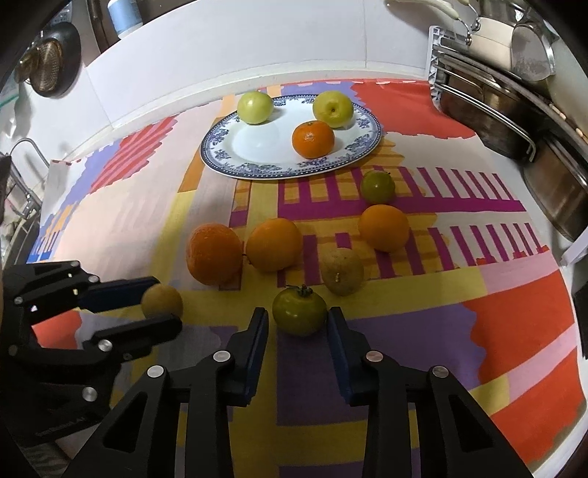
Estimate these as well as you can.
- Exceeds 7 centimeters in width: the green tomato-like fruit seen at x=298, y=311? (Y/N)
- N
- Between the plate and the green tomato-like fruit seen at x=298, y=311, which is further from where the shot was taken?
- the plate
